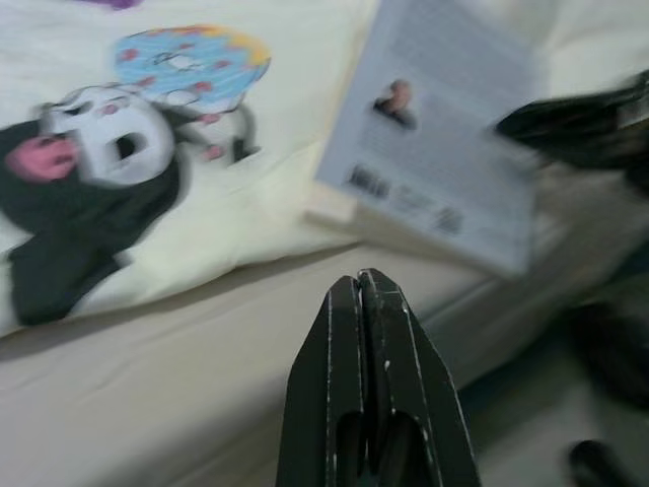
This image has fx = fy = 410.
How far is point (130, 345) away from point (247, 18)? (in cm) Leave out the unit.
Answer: 30.2
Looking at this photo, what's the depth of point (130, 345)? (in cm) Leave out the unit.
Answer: 23.8
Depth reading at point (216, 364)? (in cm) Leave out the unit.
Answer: 23.4
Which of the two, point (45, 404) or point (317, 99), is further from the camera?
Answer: point (317, 99)
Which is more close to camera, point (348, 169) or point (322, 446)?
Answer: point (322, 446)
